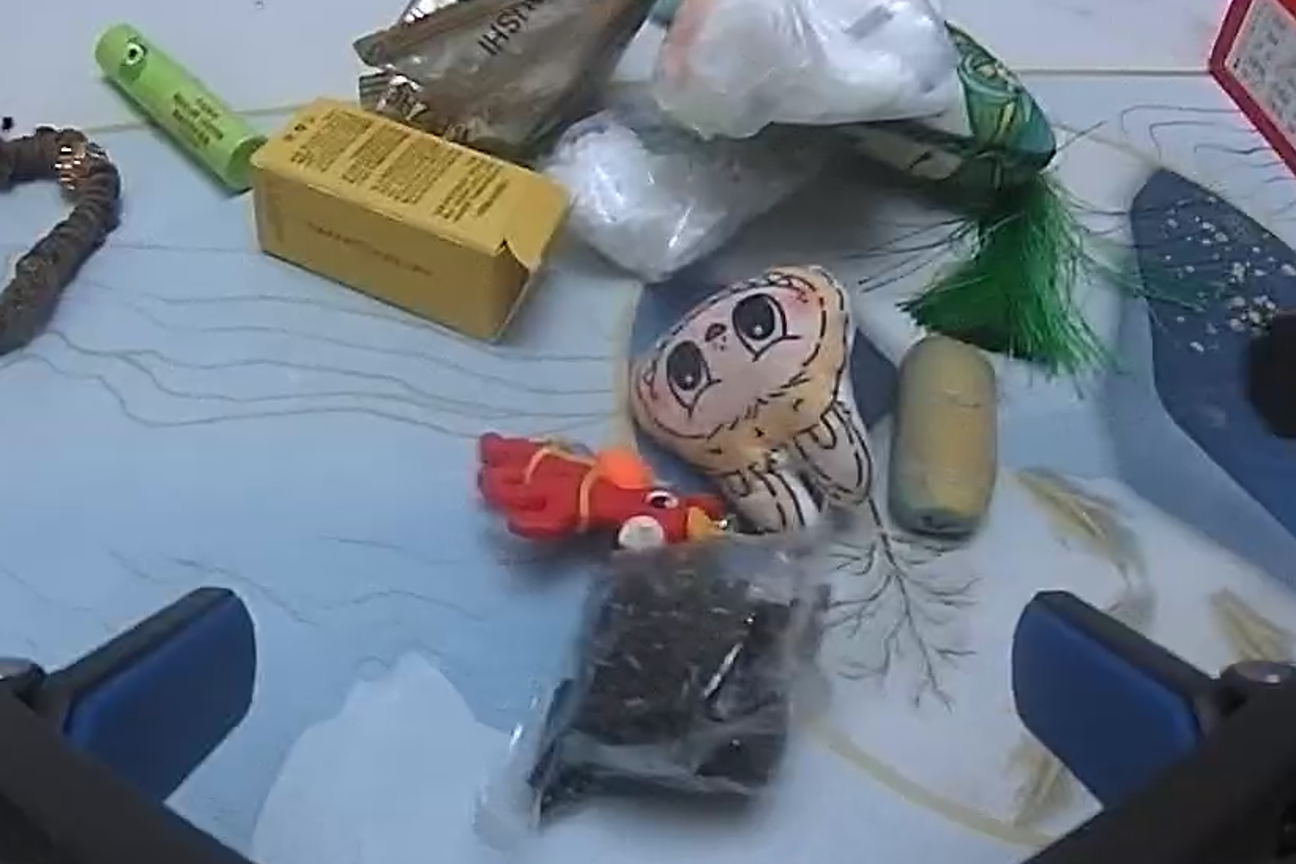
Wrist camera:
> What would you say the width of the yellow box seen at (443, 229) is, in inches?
1.7 in.
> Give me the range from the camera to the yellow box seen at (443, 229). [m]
0.267 m.
